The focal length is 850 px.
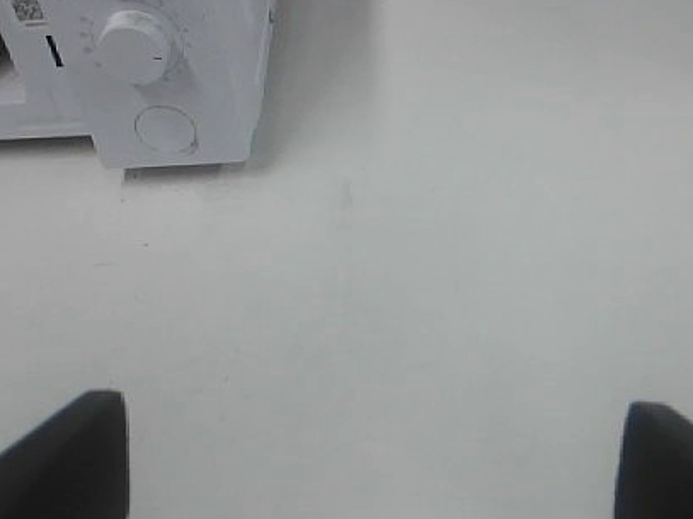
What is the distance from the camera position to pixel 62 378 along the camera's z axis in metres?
0.45

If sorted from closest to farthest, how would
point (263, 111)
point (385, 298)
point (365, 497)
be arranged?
point (365, 497), point (385, 298), point (263, 111)

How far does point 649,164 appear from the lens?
515 mm

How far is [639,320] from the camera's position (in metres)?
0.44

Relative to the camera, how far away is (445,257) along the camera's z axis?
47.7 cm

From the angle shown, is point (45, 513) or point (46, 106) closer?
point (45, 513)

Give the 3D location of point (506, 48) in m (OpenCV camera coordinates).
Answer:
(0.116, -0.153, 0.607)

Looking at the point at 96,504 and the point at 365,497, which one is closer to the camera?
the point at 96,504

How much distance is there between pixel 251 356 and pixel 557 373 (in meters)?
0.16

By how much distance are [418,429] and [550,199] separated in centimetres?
17.4

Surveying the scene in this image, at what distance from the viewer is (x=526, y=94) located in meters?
0.57

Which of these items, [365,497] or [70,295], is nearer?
[365,497]

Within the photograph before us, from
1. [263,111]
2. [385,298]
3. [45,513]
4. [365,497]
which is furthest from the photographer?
[263,111]

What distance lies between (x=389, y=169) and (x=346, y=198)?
0.118ft

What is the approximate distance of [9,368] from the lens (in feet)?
1.49

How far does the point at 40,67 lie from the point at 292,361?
0.701 ft

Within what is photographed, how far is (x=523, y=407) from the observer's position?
408 millimetres

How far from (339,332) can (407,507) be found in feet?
0.34

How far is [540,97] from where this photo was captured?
0.57m

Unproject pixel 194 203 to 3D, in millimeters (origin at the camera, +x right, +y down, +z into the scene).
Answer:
(-93, -35, 527)

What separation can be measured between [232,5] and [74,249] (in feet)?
0.56

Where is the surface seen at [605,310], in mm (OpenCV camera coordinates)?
(136, 27, 443)

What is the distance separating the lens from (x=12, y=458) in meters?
0.09
